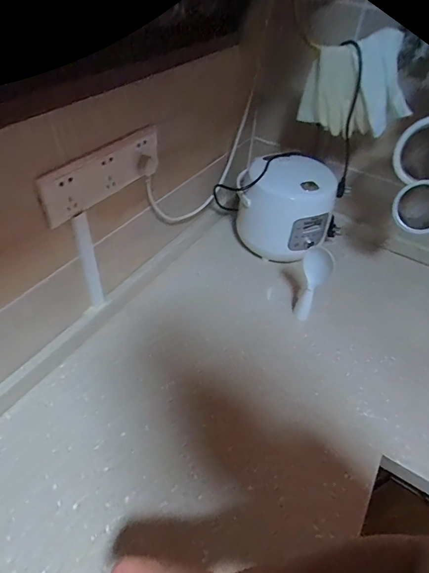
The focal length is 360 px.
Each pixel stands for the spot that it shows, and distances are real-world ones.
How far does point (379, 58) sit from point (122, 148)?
0.50 m

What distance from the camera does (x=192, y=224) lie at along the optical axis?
940 millimetres

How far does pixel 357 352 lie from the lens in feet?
2.45

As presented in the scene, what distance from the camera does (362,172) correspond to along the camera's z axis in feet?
3.10

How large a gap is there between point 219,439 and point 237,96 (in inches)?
27.79

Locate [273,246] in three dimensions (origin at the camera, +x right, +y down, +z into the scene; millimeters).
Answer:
(145, -100, 889)

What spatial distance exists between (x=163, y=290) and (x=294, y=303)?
302 mm

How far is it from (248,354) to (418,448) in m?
0.34

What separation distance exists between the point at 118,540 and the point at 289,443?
30.1cm

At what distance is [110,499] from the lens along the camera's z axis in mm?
542

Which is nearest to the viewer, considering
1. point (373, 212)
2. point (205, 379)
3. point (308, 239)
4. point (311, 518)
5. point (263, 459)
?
point (311, 518)

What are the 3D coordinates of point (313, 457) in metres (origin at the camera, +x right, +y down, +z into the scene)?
(0.167, 0.287, 0.602)

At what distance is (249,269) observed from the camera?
919 mm

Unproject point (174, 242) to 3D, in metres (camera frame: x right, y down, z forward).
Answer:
(-0.099, -0.109, 0.883)

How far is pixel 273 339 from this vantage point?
2.532 ft

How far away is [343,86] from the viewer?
69.2cm

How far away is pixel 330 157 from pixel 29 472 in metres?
0.85

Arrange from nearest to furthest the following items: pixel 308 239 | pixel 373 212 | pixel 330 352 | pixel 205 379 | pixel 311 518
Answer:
pixel 311 518
pixel 205 379
pixel 330 352
pixel 308 239
pixel 373 212

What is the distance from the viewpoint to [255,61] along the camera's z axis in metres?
0.73

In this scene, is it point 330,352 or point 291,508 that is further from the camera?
point 330,352

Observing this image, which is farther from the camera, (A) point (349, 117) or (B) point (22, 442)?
(A) point (349, 117)

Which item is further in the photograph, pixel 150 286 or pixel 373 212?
pixel 373 212

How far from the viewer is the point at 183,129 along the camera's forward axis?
0.85m
